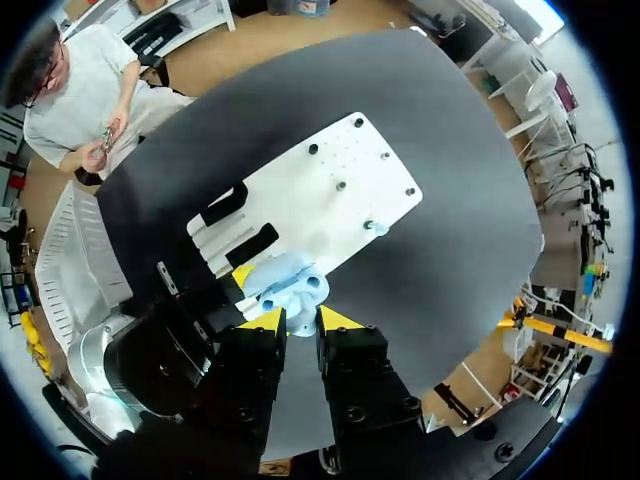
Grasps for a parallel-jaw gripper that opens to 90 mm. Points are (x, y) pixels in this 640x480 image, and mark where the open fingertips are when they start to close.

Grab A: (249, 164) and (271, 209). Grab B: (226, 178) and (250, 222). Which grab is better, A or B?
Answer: B

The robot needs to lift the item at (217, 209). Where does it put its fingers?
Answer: [[220, 193], [237, 221]]

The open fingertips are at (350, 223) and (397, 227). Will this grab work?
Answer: Yes

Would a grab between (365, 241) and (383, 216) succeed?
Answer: Yes

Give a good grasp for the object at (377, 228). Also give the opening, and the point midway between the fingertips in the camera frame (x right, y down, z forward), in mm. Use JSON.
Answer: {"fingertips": [[367, 241], [379, 216]], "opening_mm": 36, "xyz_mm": [82, -6, 260]}

